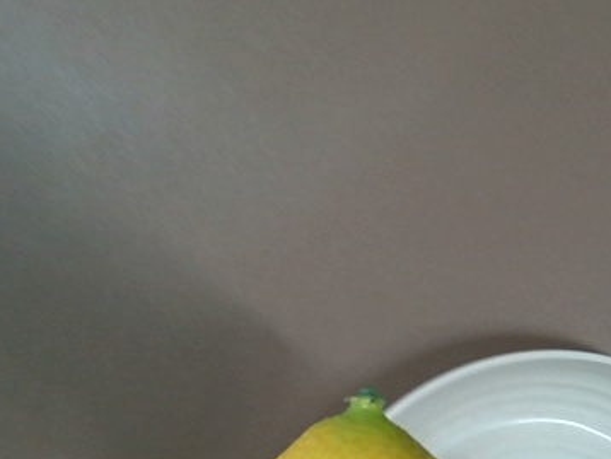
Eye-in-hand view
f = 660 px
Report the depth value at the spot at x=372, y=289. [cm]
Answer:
26.6
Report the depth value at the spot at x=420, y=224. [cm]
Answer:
26.8
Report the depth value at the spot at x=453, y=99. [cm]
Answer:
27.5
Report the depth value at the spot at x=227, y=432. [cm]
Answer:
26.1
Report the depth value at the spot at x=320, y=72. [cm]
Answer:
27.9
